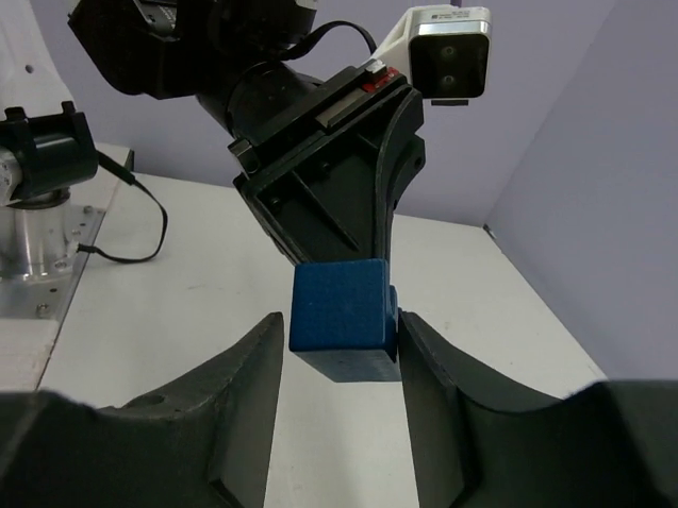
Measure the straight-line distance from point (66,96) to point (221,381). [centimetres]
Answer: 39.0 centimetres.
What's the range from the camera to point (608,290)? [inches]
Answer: 25.0 inches.
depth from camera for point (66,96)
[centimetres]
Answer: 36.7 centimetres.
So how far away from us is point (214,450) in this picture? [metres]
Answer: 0.067 metres.
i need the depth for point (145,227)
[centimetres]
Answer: 54.9 centimetres.
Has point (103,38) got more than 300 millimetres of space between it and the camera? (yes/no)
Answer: No.
